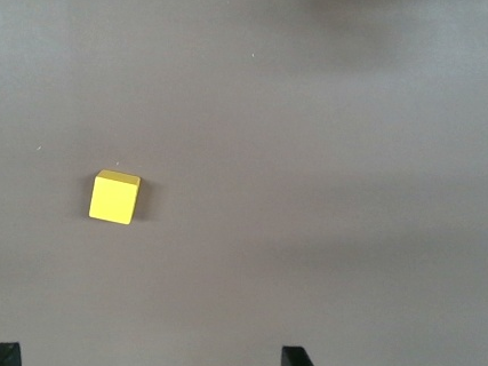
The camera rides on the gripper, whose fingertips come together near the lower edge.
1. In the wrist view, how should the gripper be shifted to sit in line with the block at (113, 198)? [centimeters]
6.8 centimeters to the left / 1.6 centimeters up
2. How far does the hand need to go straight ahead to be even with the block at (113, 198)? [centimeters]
35.7 centimeters
